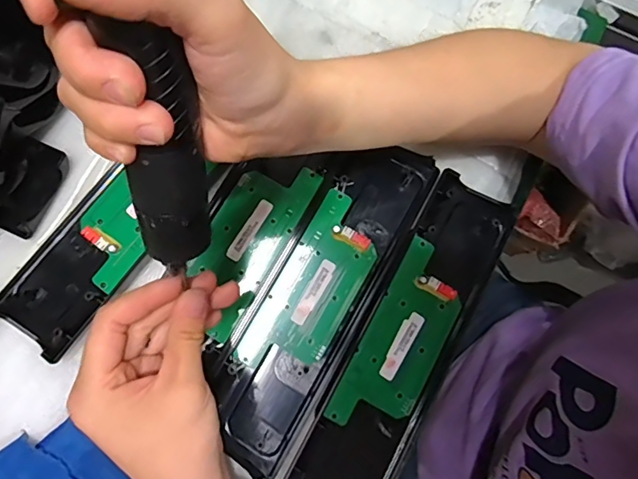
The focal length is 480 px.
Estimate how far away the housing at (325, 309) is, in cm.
34.3
